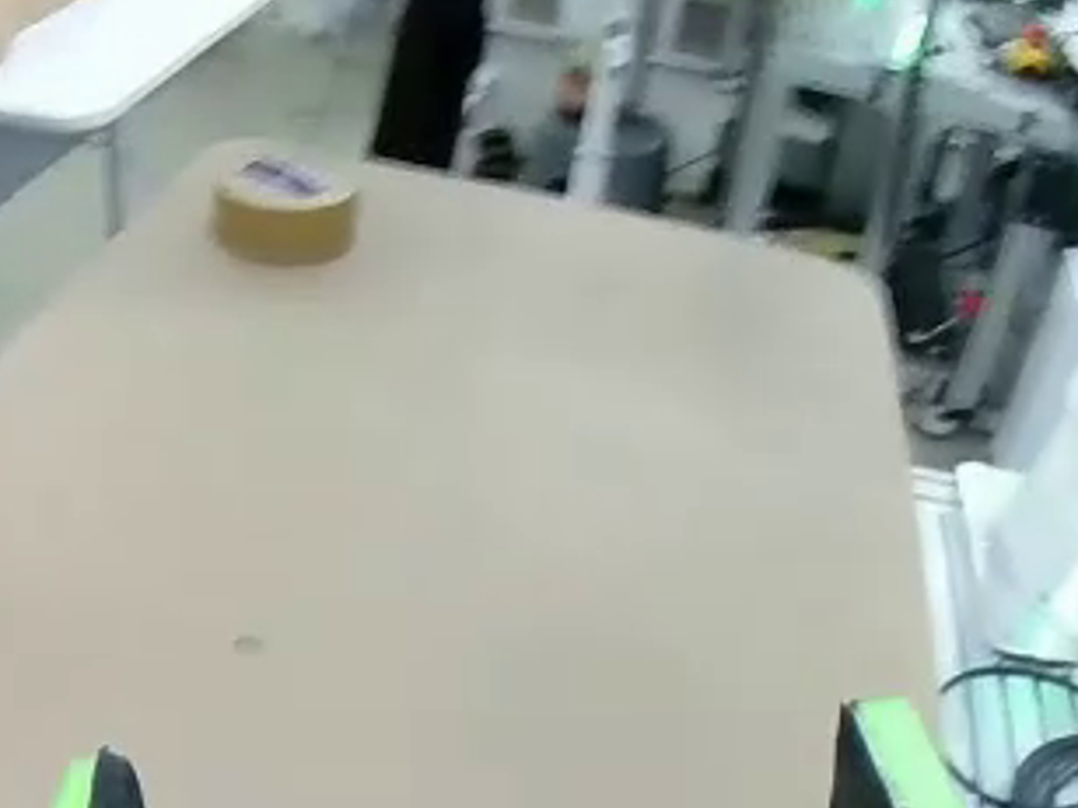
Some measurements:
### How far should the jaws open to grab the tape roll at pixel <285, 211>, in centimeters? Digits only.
10.3

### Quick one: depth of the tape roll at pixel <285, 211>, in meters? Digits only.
0.889

